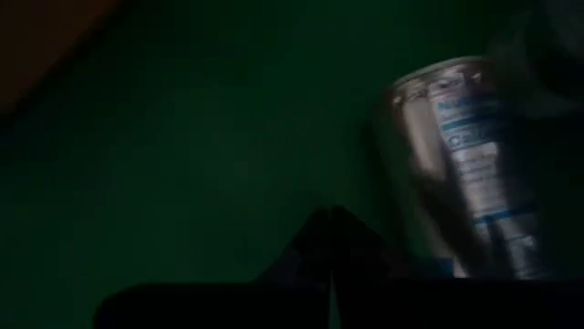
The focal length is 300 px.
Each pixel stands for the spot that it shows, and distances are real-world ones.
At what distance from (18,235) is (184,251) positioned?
0.306 ft

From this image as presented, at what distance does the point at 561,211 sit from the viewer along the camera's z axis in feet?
0.472

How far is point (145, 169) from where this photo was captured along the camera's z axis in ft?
0.520

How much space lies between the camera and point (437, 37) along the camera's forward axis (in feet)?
0.517

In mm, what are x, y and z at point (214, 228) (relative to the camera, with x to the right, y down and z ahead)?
(-40, 32, 153)

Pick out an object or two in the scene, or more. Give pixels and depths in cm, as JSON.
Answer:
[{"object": "green mat", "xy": [310, 137], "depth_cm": 15.3}]

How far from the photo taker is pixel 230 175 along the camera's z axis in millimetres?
154

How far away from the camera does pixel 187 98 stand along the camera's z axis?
16.0 cm

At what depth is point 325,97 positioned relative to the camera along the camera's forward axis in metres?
0.156

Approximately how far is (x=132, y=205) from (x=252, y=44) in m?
0.109

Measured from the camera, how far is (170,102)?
0.525 ft

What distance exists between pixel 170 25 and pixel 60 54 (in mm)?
57

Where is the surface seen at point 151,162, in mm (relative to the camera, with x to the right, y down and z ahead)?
(-76, -2, 158)

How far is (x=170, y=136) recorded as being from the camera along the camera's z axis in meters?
0.158

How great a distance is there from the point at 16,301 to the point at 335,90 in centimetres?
20.1
